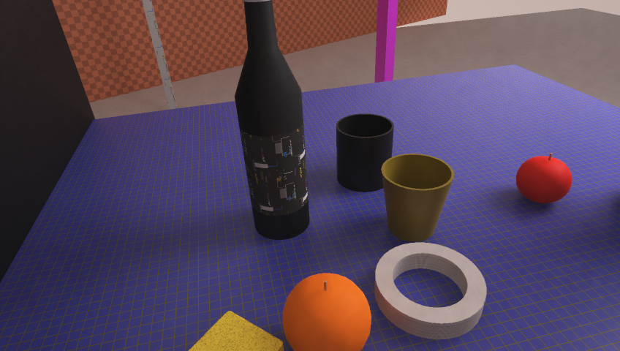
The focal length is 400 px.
the cup at pixel (411,204) further than 100 cm from cam Answer: no
How far into the scene is the mug at pixel (363,151), counting from the camera, in cm? No need to be exact. Answer: 56
At what distance from the camera does point (393,173) appear, in cm? No need to be exact. Answer: 52
Check if point (349,133) is closer to camera than point (470,316). Answer: no
What depth does the camera see point (406,308) at, in cm? No need to be exact. Answer: 39
Quick one: depth of point (417,255), in cm? No need to be exact. Answer: 45
